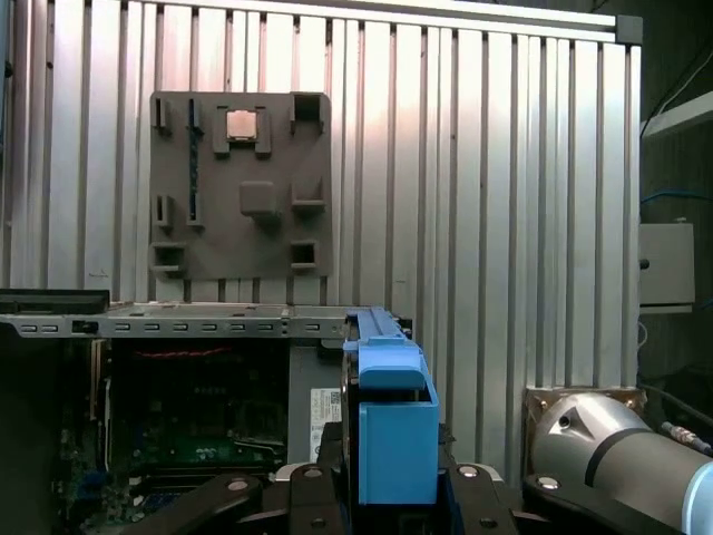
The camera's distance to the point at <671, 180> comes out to 151.0 cm.
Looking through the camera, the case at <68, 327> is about 33.8 cm away.
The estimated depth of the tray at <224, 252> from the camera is 51.6 cm.
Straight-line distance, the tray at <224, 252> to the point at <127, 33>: 28.2 cm.
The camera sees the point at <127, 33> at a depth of 51.4 cm.
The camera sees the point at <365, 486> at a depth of 11.3 cm.
